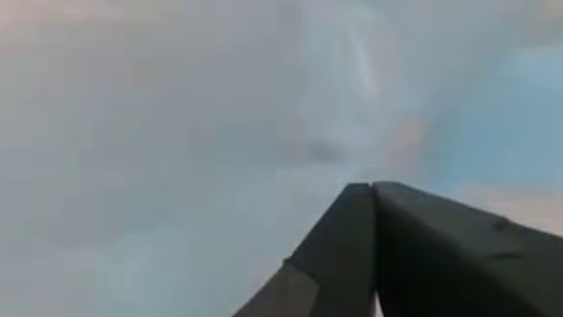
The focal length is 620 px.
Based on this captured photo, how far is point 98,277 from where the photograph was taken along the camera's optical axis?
0.284 m

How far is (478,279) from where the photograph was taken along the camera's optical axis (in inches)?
2.62

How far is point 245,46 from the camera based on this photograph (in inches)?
10.14

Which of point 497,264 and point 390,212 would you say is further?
point 390,212

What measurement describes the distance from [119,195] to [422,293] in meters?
0.223

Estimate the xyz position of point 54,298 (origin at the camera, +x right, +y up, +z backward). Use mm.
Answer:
(-101, -62, -287)

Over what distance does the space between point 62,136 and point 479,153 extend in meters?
0.181

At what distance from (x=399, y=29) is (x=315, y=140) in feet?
0.195

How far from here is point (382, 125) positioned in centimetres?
26.6

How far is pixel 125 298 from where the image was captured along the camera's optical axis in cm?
28.7

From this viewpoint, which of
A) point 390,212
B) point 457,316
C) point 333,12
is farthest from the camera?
point 333,12

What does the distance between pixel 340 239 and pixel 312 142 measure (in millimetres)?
186

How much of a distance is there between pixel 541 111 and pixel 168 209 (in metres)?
0.169

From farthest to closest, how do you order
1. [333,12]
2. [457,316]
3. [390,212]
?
1. [333,12]
2. [390,212]
3. [457,316]

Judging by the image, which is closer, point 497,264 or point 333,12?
point 497,264

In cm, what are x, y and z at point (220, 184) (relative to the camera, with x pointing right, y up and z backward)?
(-2.6, -1.1, -27.3)

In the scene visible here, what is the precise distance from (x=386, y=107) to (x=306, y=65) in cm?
3.9

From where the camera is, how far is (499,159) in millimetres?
270

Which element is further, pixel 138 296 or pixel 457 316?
pixel 138 296

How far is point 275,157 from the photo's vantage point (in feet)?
0.885

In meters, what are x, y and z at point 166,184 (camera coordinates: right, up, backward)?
(-0.049, -0.011, -0.273)

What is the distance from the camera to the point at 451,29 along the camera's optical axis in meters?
0.255

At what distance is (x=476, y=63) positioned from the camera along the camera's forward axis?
0.259 m
